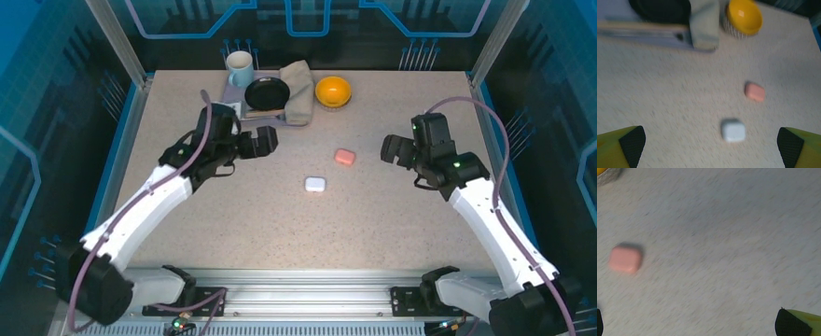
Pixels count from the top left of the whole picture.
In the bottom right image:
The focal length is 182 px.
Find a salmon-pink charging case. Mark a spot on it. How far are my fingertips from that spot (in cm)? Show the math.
Where the fingertips would meet: at (688, 319), depth ≈ 9.3 cm
Salmon-pink charging case: at (625, 258), depth ≈ 31.2 cm
Forward = object depth - fingertip depth = 31.2 - 9.3 = 21.9 cm
Right of the fingertips ≈ -10.5 cm
Down from the fingertips ≈ -2.3 cm
Distance = √(forward² + right² + down²) = √(21.9² + (-10.5)² + (-2.3)²) = 24.4 cm
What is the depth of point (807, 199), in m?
0.30
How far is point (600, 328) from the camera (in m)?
0.09
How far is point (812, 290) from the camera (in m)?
0.27
